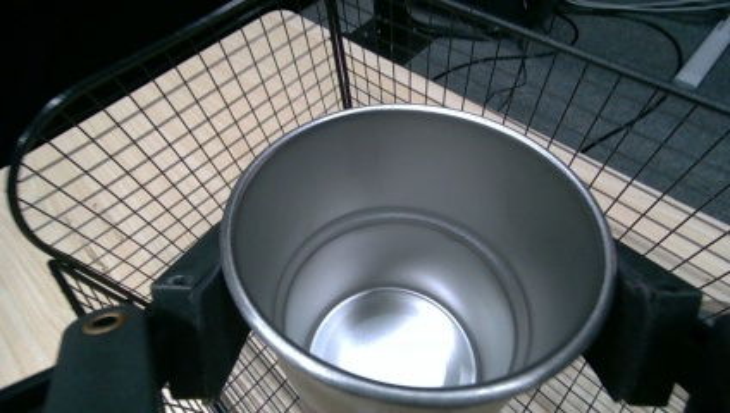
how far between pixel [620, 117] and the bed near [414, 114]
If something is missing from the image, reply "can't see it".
can't see it
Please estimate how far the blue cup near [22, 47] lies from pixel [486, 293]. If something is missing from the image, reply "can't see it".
can't see it
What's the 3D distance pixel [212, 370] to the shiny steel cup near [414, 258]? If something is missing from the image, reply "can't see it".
7.3 cm.
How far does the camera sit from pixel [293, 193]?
9.0 cm.
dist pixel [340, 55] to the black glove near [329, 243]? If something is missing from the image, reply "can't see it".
can't see it
